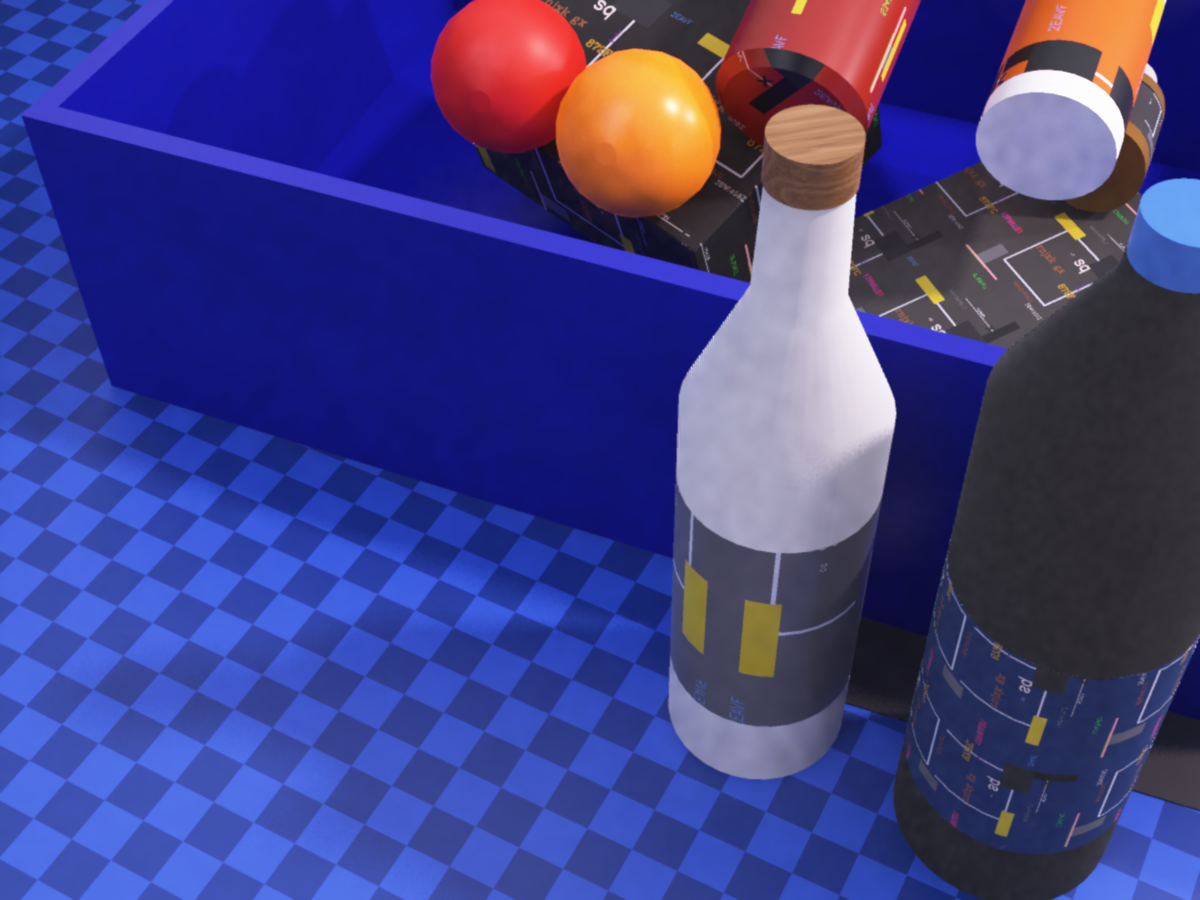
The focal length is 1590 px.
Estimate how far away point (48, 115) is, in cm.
71.1
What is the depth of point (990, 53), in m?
0.942
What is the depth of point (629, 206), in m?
0.743
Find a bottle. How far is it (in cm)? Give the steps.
Location: (780, 475)
Edge pixels: (678, 437), (890, 445)
Size in the image = √((890 − 678)² + (445 − 437)²) = 212 px
Physical size ≈ 7.3 cm
Distance from the camera = focal length × physical size ÷ size in the image = 1590 × 7.3 ÷ 212 = 54.8 cm
